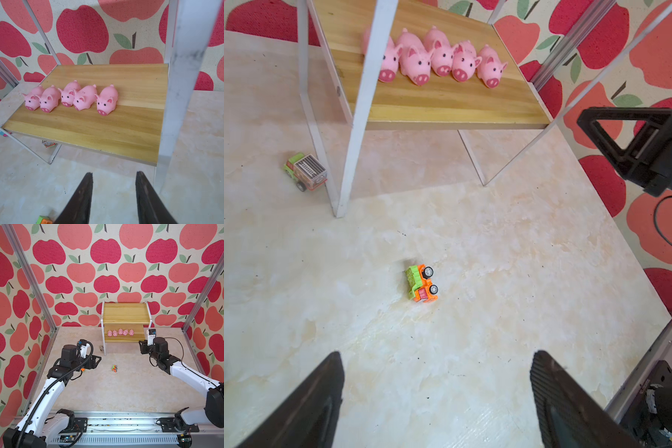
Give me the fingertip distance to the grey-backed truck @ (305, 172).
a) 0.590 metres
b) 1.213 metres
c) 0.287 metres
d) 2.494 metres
c) 0.287 metres
